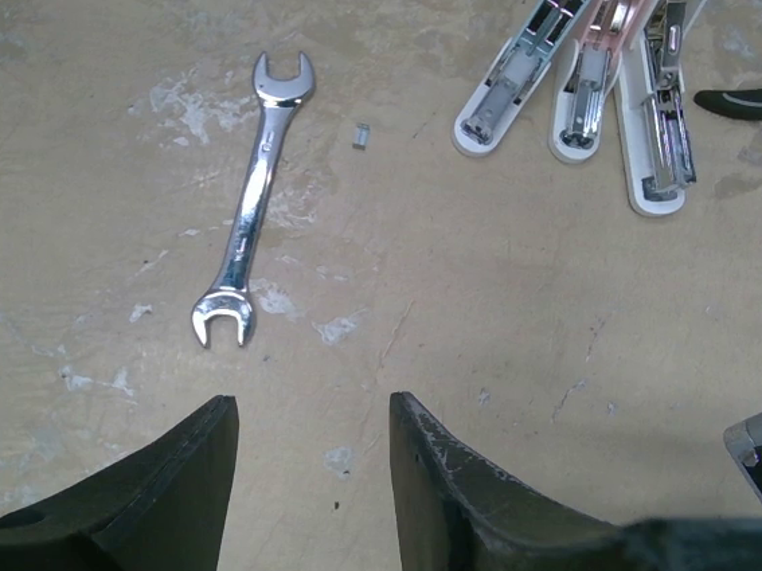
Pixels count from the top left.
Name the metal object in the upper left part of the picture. It is a silver double open-ended wrench.
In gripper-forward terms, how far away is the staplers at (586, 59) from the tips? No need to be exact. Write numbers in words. Two hundred thirty-four millimetres
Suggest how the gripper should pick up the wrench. Grip across the middle of its handle.
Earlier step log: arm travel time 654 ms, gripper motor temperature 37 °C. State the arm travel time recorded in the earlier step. The arm travel time was 654 ms.
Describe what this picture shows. A gripper's two dark fingers reach over a scuffed tan surface holding a shiny wrench, three staplers, a small metallic bit and a few partly visible items at the right edge.
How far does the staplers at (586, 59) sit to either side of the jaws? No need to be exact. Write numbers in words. One hundred forty-two millimetres right
